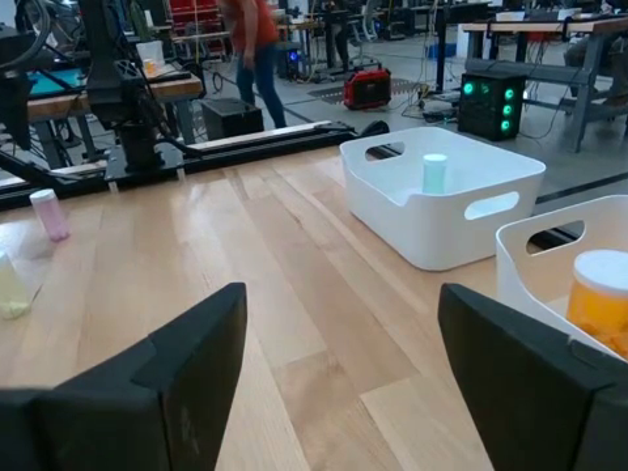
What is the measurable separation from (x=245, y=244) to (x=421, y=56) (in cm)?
435.5

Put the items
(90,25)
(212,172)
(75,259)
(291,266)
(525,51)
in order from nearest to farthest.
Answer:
(291,266) < (75,259) < (90,25) < (212,172) < (525,51)

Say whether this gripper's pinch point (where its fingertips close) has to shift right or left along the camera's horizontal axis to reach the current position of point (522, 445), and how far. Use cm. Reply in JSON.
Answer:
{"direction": "right", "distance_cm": 2.8}

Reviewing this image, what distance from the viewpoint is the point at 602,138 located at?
2831 millimetres

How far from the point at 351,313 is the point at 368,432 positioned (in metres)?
0.115

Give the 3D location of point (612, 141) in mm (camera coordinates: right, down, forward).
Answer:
(1911, -598, 2739)

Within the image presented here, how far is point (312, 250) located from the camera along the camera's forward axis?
0.459 metres

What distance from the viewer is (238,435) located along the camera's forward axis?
0.261 metres

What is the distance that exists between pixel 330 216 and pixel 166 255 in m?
0.199

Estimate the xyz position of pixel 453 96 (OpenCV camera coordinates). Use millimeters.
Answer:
(1107, -1108, 3397)

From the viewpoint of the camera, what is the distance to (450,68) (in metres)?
3.633

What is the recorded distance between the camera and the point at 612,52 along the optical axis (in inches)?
105.97

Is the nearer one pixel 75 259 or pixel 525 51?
pixel 75 259

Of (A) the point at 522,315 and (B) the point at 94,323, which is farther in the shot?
(B) the point at 94,323

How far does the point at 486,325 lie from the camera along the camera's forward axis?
83 mm

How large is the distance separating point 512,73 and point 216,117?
1963 mm

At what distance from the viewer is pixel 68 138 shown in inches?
74.57

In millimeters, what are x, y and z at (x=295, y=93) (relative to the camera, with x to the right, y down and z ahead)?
(-183, -1354, 4053)

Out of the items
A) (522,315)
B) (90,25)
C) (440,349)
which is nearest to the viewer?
(522,315)

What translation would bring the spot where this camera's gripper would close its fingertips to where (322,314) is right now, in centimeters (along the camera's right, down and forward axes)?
(-0.1, 4.8, 25.1)

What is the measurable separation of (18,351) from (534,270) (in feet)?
1.389

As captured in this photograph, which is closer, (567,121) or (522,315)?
(522,315)

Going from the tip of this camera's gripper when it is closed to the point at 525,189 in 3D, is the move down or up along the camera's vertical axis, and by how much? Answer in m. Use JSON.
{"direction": "up", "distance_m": 0.061}

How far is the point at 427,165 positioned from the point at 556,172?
227.3 centimetres

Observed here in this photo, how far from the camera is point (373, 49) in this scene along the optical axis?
470.4 centimetres

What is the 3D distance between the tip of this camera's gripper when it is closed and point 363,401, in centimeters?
19.3

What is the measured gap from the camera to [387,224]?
436 millimetres
